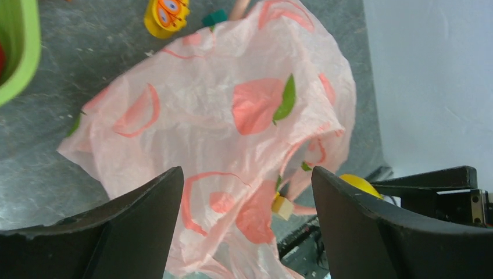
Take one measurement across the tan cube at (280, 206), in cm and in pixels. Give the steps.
Real size ≈ 3.1 cm
Edge pixels: (276, 214), (286, 199)
Apparent size = sqrt((286 - 276)^2 + (214 - 199)^2) = 18 px
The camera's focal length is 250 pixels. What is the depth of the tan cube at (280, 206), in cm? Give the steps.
Depth = focal length * real size / apparent size = 250 * 3.1 / 18 = 43.1 cm
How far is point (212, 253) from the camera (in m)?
0.278
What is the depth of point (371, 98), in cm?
69.4
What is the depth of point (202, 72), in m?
0.244
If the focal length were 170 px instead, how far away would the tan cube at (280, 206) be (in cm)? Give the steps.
Depth = focal length * real size / apparent size = 170 * 3.1 / 18 = 29.3 cm
